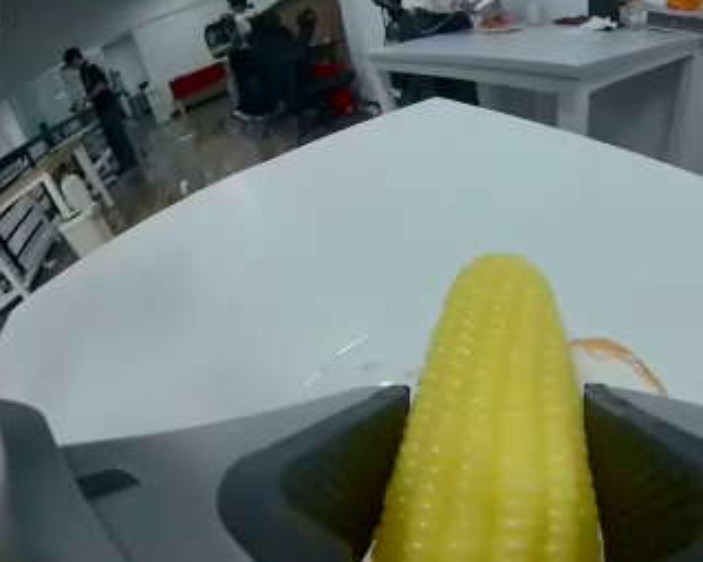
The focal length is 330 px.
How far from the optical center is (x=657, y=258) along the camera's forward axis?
0.435 feet

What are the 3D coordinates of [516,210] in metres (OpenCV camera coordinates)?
(0.109, -0.046, 0.201)

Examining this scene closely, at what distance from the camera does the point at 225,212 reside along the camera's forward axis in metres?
0.335

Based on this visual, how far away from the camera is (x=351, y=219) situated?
0.258m

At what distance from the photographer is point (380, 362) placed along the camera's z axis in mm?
162

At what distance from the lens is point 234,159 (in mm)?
3045

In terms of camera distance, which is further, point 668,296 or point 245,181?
point 245,181

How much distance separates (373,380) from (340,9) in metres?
3.806

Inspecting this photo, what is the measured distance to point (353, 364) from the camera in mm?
167

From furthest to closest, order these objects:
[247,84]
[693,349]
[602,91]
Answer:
[247,84] > [602,91] > [693,349]

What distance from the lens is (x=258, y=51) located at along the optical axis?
7.733ft

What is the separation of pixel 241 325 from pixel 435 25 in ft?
4.783

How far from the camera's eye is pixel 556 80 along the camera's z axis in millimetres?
487

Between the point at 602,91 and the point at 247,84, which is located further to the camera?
the point at 247,84

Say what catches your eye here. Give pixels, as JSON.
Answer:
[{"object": "corn cob", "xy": [488, 521]}]

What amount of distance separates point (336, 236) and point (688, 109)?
4.973ft

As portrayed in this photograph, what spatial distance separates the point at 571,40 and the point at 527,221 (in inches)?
34.10

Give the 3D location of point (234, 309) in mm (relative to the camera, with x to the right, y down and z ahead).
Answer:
(-75, 19, 229)
